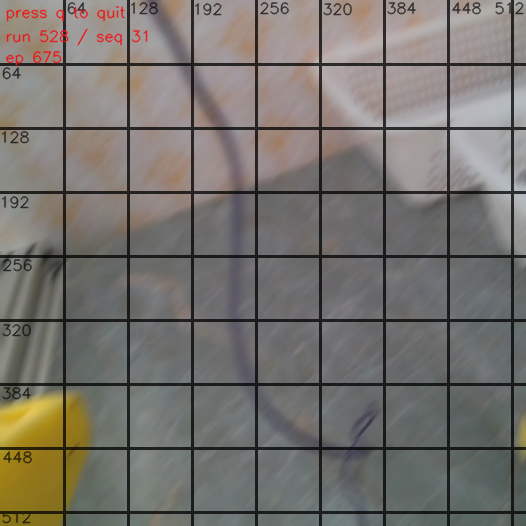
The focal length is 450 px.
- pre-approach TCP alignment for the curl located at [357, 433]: Right 33 millimeters / down 147 millimeters.
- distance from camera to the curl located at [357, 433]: 271 millimeters.
